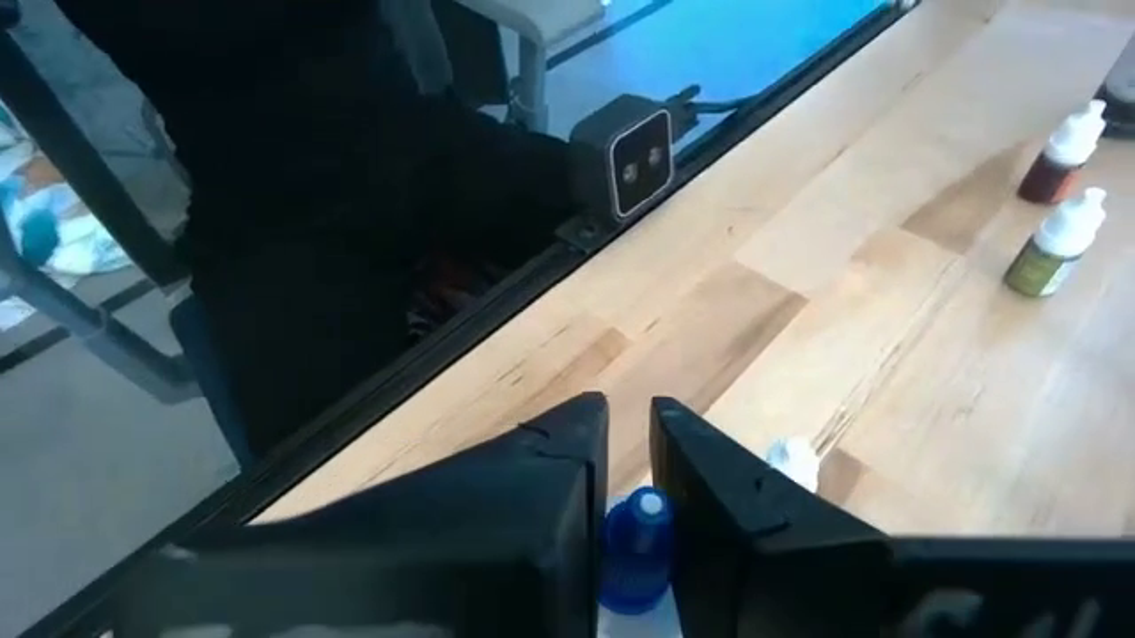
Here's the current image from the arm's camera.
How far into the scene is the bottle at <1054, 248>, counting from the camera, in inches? 9.0 in.
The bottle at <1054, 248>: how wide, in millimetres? 18 mm.
